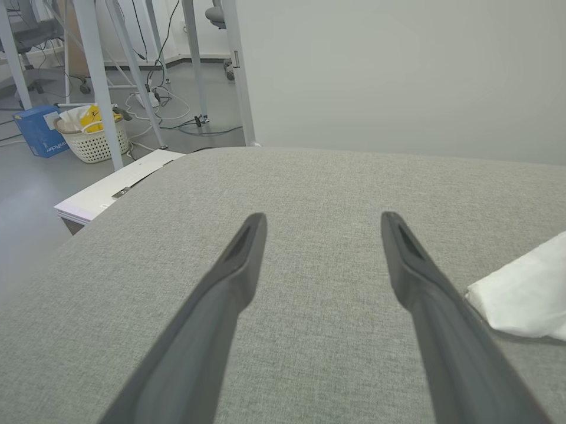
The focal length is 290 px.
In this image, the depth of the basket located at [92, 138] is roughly 1.24m.
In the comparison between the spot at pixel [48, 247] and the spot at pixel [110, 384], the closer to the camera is the spot at pixel [110, 384].
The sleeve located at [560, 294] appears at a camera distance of 0.16m.
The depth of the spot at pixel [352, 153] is 0.41m.
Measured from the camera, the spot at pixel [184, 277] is 0.25m away.
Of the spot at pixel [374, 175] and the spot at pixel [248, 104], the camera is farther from the spot at pixel [248, 104].
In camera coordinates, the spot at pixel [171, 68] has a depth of 2.72m.
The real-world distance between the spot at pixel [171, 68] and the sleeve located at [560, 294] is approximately 3.15m.
